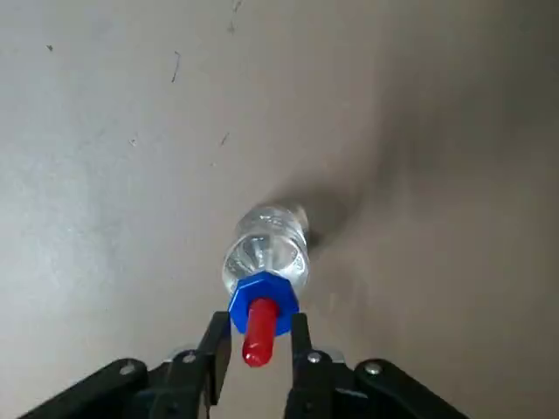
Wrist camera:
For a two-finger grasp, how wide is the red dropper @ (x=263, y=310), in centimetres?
1.2 cm.
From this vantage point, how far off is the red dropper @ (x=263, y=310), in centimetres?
16.1 cm.
